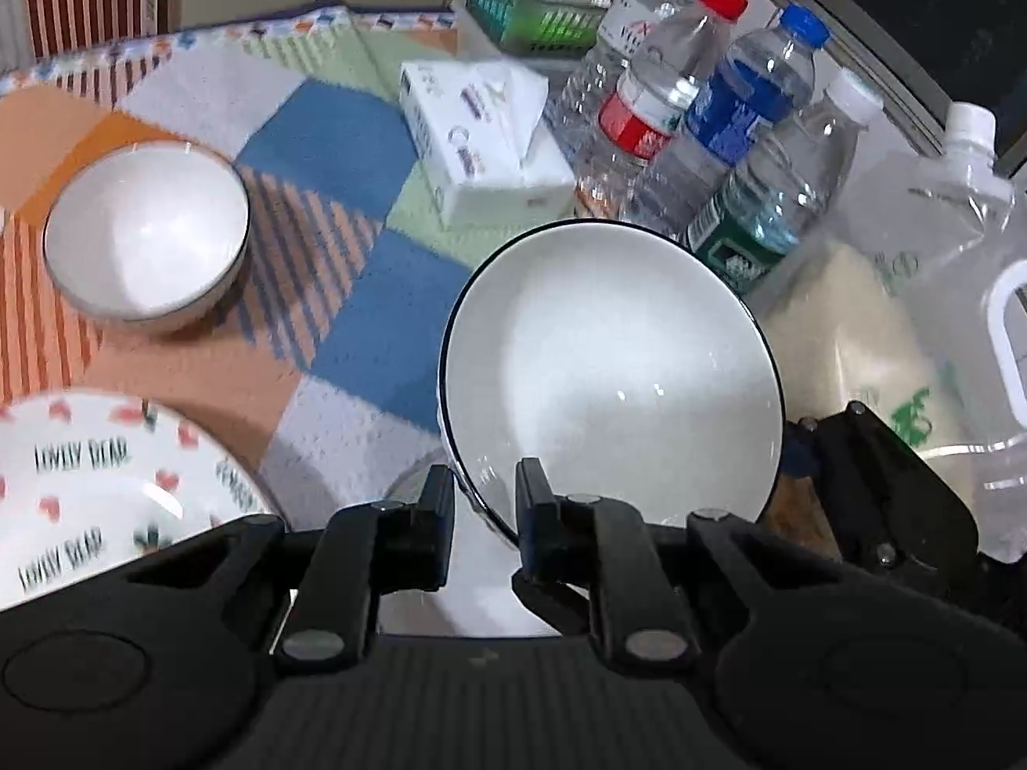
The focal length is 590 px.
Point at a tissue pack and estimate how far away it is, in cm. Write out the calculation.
Position in the image: (493, 162)
Opposite edges: (419, 158), (542, 122)
Size in the image = √((542 − 419)² + (158 − 122)²) = 128 px
Actual size ≈ 9.1 cm
Depth = focal length × actual size ÷ size in the image = 590 × 9.1 ÷ 128 = 41.9 cm
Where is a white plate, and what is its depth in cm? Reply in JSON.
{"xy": [597, 353], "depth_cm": 20.7}
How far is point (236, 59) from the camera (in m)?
0.44
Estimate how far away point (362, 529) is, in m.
0.09
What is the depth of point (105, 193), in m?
0.29
